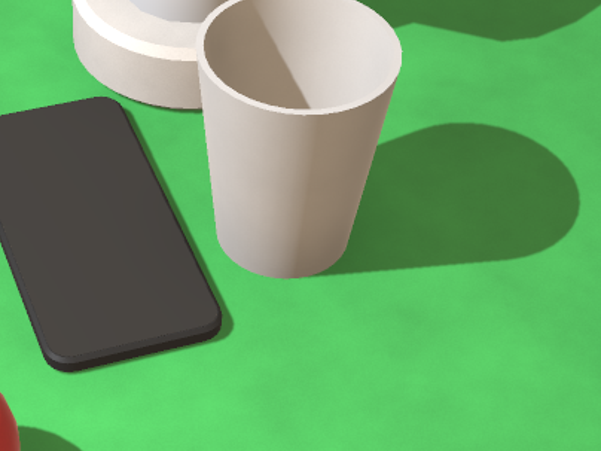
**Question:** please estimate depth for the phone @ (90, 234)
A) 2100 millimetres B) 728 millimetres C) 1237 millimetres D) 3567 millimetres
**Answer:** B

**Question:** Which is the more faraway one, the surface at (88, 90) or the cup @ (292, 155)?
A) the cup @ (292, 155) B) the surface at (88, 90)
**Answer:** B

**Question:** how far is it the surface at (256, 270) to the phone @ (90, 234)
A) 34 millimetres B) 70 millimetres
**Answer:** B

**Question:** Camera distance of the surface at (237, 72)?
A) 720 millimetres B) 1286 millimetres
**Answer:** A

